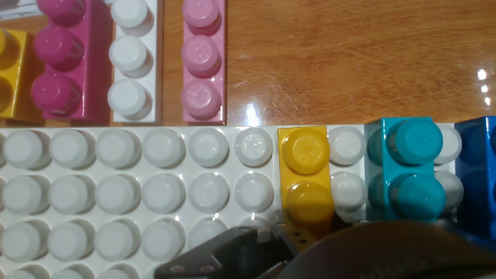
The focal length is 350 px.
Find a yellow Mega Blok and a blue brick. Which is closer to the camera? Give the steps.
Yellow Mega Blok: at (21, 67), depth ≈ 24.9 cm
Blue brick: at (407, 194), depth ≈ 20.1 cm
Depths: 20.1 < 24.9
Closer: blue brick
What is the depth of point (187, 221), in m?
0.251
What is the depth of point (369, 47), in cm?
28.2
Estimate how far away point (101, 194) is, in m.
0.241
